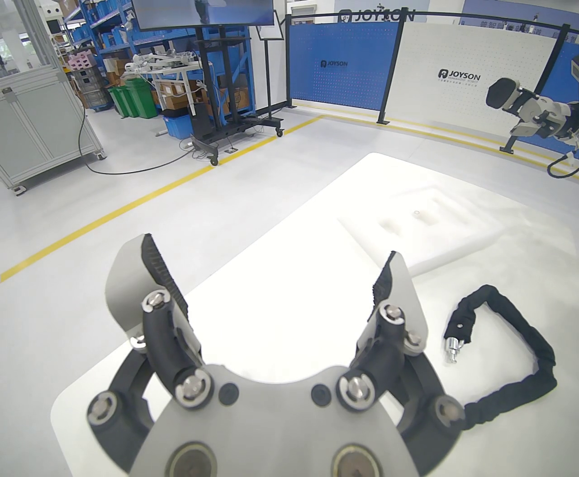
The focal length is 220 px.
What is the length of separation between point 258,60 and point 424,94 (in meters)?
2.07

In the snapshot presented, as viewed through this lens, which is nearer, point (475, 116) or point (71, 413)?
point (71, 413)

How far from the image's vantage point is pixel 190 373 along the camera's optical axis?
0.209 ft

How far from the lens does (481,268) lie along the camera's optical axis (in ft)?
1.33

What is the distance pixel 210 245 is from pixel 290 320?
1063mm

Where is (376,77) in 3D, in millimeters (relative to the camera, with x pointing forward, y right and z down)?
(2554, 1225, -2030)

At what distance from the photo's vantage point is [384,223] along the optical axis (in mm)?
457

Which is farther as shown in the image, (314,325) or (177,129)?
(177,129)

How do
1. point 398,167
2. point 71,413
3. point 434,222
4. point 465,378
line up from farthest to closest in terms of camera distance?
point 398,167, point 434,222, point 465,378, point 71,413

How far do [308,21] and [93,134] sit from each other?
9.857 feet

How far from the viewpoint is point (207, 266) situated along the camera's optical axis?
119.0 centimetres

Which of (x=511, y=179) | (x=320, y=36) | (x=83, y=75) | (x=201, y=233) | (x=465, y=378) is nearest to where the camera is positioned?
(x=465, y=378)

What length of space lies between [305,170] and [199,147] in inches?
44.62

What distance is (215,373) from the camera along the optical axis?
0.206 ft

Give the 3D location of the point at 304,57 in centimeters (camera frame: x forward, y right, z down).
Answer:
(292.4, 39.1, -260.2)

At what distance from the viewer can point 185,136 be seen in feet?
8.59

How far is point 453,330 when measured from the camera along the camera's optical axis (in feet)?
1.00

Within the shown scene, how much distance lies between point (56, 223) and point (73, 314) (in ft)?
3.11

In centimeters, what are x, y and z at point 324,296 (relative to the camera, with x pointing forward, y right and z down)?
(36.5, 8.0, 9.0)

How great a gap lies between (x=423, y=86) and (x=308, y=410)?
10.963ft

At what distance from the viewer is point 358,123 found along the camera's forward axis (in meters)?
2.84

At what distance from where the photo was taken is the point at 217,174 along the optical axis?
195.1 cm

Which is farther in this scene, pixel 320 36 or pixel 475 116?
pixel 320 36
